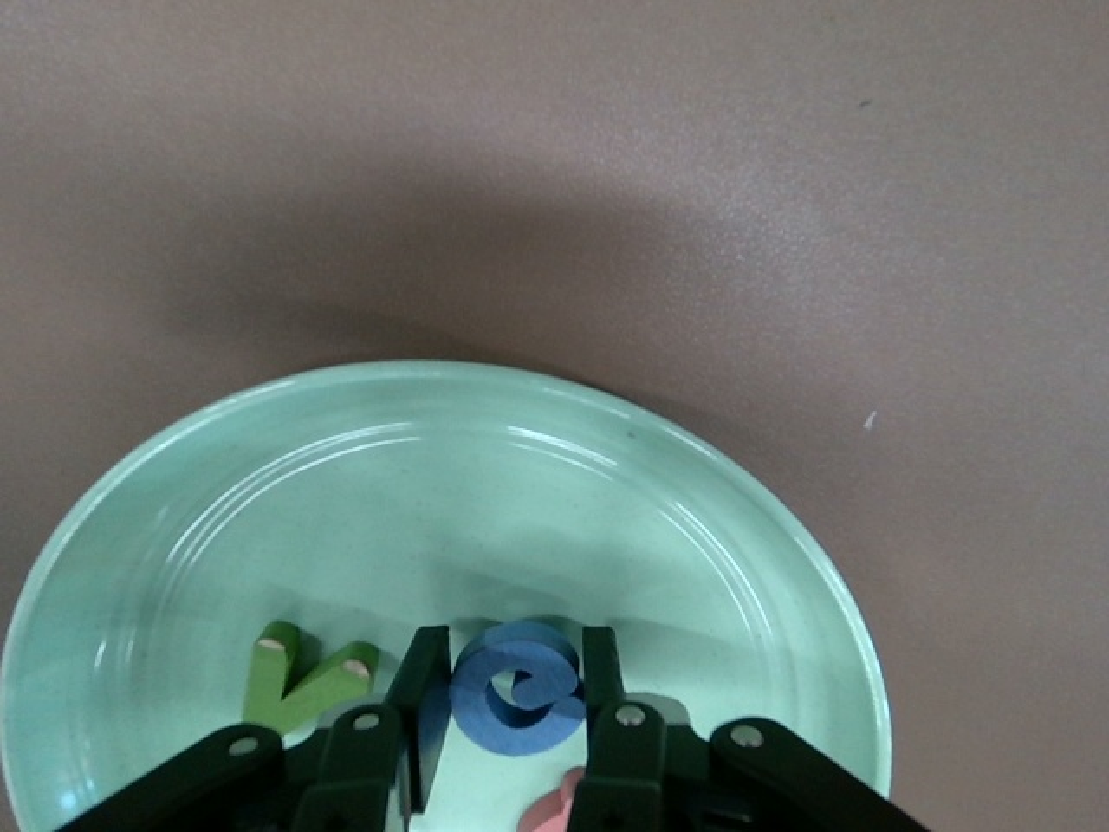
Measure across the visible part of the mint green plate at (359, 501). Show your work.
Actual size ≈ 17.5 cm
Edges: (18, 606), (831, 567)
Size in the image = √((831 - 18)² + (606 - 567)²) = 814 px
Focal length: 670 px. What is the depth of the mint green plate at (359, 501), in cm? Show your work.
Depth = focal length · actual size / size in the image = 670 · 17.5 / 814 = 14.4 cm
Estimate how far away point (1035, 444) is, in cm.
15.4
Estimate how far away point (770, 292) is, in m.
0.15
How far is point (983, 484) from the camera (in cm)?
15.7
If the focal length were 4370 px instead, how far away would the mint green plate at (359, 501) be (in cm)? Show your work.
Depth = focal length · actual size / size in the image = 4370 · 17.5 / 814 = 93.9 cm
